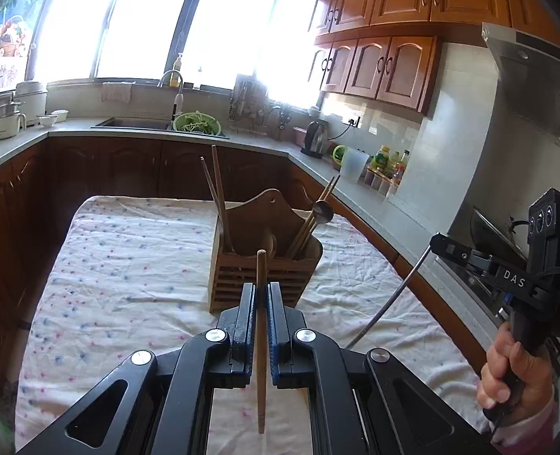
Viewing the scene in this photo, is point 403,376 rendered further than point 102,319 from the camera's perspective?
No

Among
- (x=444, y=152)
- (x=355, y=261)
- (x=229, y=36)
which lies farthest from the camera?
(x=229, y=36)

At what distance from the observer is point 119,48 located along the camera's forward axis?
115.2 centimetres

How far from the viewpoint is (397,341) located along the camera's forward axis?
388mm

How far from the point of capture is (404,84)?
903 mm

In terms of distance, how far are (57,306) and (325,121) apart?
2.15m

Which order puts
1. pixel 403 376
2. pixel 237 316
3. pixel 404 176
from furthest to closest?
1. pixel 404 176
2. pixel 237 316
3. pixel 403 376

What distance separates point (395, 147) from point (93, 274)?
4.963ft

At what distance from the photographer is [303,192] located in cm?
121.1

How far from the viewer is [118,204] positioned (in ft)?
1.59

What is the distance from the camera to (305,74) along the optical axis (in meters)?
1.70

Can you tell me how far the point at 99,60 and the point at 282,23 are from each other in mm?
1528

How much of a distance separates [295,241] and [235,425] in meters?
0.27

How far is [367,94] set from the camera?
112.9 centimetres

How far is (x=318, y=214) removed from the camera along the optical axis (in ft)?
1.17

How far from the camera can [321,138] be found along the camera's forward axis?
4.748 ft

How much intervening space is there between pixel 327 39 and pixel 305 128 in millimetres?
765

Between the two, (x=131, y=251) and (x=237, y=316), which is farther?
(x=131, y=251)

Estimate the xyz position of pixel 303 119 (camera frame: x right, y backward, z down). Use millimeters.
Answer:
(211, -1861, -890)

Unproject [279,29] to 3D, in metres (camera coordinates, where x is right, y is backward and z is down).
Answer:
(0.039, -1.522, -1.656)

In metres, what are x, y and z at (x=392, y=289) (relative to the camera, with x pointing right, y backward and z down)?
(0.280, -0.535, 0.151)

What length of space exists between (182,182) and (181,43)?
1.17 m
